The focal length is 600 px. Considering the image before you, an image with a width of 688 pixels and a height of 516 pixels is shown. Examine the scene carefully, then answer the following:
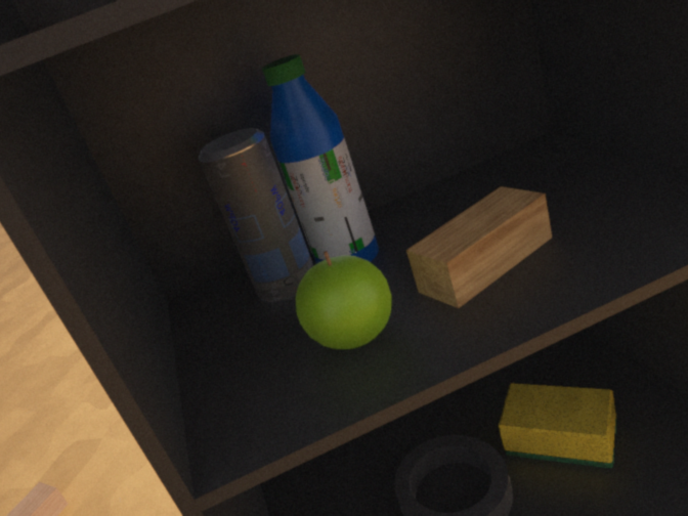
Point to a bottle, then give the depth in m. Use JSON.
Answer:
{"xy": [316, 166], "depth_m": 0.455}

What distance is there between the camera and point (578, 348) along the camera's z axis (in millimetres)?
701

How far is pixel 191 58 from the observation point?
19.26 inches

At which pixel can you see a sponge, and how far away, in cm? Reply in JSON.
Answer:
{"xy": [559, 424], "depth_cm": 56.6}

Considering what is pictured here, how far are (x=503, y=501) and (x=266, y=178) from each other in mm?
346

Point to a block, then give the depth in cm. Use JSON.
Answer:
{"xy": [480, 245], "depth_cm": 41.1}

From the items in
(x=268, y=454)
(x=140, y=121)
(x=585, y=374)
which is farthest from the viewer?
(x=585, y=374)

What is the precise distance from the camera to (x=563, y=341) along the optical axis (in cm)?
71.9

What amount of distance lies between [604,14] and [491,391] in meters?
0.392

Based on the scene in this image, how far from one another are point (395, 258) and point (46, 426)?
2.253ft

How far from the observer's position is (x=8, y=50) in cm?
22.3

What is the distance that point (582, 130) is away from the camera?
22.83 inches

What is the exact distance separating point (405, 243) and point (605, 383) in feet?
0.962

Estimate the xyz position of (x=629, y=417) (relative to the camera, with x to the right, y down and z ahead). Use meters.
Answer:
(0.274, 0.154, 0.601)

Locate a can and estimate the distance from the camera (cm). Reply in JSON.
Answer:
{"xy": [257, 212], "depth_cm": 44.8}

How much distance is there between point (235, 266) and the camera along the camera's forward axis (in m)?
0.569

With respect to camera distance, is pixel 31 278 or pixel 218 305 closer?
pixel 218 305

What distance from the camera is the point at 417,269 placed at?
16.87 inches

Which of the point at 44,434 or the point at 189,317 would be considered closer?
the point at 189,317

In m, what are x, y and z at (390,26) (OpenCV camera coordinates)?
(0.040, -0.204, 0.534)

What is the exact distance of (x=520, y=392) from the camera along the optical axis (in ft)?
2.012
